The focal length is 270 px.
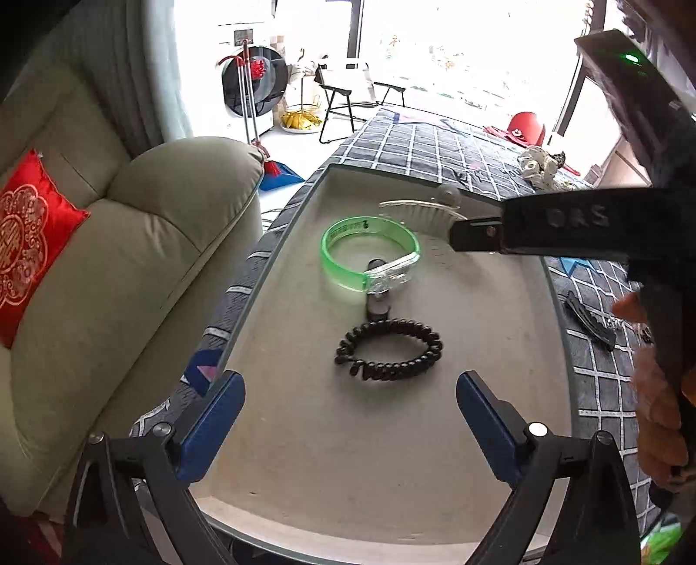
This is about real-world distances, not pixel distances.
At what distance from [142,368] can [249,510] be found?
41.0cm

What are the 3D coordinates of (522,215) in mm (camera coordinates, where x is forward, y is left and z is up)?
(75, -58, 28)

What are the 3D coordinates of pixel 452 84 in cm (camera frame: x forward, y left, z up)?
(152.6, -80.9, 169.3)

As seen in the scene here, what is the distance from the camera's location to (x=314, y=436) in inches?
5.22

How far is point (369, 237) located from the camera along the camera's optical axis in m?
0.23

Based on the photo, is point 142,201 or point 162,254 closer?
point 162,254

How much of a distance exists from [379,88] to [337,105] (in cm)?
45.7

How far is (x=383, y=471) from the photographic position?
0.407 feet

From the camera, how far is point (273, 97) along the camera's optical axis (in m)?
1.33

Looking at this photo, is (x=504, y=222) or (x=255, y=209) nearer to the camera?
(x=504, y=222)

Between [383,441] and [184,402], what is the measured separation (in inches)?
4.90

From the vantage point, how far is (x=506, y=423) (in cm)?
6.9

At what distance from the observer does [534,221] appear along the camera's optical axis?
71 mm

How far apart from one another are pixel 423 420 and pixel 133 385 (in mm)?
489

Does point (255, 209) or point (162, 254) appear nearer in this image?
point (162, 254)

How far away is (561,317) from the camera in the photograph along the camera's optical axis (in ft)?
0.51

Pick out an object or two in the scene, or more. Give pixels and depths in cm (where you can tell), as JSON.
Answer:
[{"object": "beige sofa", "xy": [131, 261], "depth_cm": 31.2}, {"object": "shallow grey-lined tray", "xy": [305, 456], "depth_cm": 12.5}, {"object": "dark oval clip", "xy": [377, 300], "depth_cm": 18.0}, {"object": "black beaded bracelet", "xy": [389, 350]}, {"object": "clear clasp", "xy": [388, 276]}, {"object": "black hair clip", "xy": [592, 322]}]

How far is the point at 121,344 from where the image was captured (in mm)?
305
